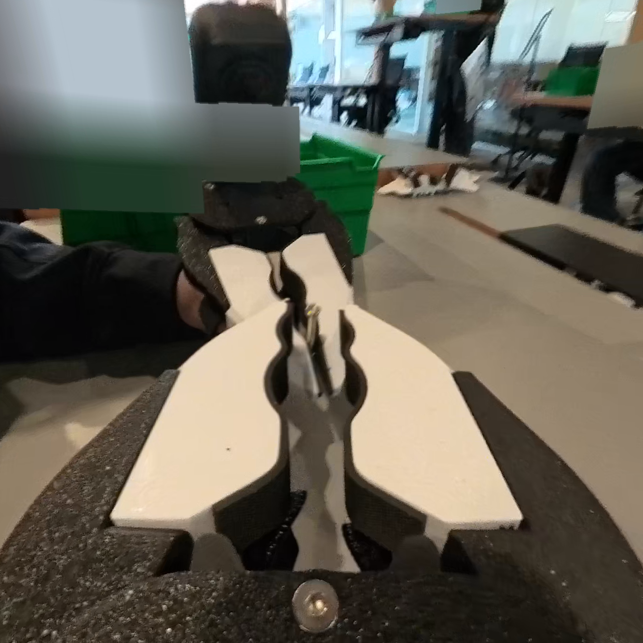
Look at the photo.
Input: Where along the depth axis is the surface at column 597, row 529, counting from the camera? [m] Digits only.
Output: 0.060
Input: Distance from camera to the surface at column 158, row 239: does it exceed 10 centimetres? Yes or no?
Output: yes
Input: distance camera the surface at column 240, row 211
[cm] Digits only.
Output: 21.5
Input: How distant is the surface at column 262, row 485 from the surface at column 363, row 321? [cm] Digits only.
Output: 6.0
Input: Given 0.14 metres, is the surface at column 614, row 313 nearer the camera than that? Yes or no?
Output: no
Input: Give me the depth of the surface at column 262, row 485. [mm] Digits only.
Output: 66
